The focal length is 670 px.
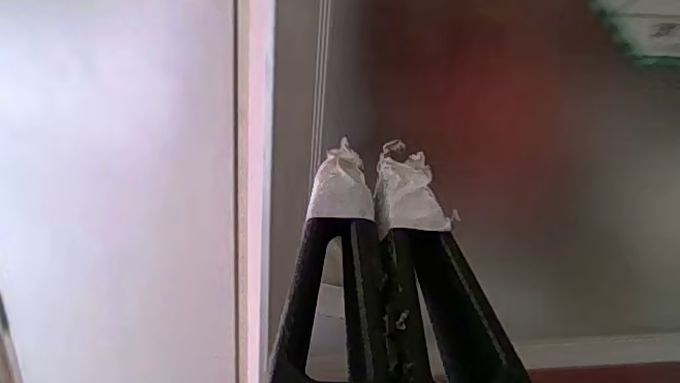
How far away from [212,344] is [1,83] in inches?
22.42

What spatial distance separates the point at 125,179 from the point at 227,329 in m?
0.323

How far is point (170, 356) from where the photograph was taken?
1.258 m

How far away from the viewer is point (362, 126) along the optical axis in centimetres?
43.0

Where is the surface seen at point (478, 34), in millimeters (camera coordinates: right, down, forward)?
(83, -94, 407)

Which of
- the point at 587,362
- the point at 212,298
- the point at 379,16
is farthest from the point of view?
the point at 212,298

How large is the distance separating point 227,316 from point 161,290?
0.412 ft

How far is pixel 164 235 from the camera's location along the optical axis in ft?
3.637

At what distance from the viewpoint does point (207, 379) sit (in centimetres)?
126.3

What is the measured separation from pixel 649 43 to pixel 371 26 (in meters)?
0.178

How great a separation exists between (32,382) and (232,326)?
0.565 metres

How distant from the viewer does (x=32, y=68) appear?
3.314 ft

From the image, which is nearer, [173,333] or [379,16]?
[379,16]

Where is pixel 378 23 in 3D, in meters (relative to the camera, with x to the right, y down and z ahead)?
(0.022, -0.098, 0.395)

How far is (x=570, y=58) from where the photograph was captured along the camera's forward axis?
16.68 inches

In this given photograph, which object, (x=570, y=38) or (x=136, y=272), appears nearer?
(x=570, y=38)

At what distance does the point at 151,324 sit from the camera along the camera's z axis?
122.5 centimetres

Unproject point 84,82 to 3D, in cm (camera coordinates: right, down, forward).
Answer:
(-38.7, -16.5, 100.1)

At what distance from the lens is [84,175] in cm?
109.1

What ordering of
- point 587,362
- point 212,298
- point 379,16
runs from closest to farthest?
point 379,16
point 587,362
point 212,298

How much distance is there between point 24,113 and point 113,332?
1.492ft

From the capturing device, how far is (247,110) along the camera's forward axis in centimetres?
94.9
